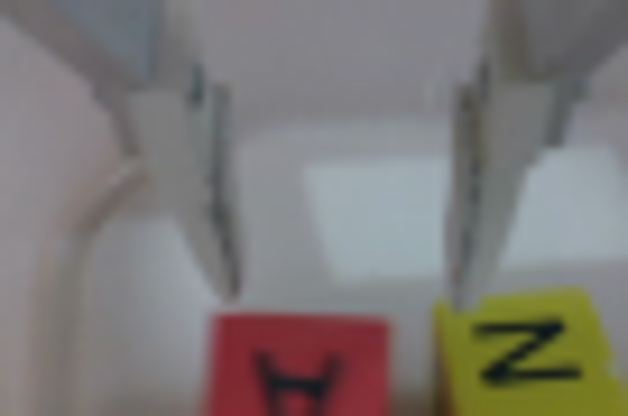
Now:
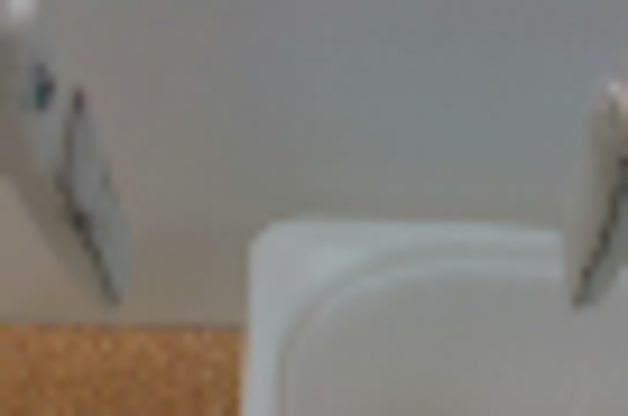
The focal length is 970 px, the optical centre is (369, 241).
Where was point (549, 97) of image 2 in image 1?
out of view
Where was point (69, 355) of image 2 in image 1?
out of view
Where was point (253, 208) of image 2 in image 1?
out of view
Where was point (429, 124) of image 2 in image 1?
out of view
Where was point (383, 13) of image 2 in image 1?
out of view
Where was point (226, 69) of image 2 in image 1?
out of view
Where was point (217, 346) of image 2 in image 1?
out of view
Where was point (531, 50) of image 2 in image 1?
out of view
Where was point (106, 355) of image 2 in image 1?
out of view
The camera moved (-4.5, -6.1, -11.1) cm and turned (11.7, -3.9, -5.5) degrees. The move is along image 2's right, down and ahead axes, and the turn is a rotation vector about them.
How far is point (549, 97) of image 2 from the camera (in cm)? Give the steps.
In image 1: out of view, so can't triangulate
Depth by eye: about 44.2 cm
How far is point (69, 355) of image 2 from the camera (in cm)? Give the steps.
In image 1: out of view, so can't triangulate
Depth by eye: about 44.2 cm
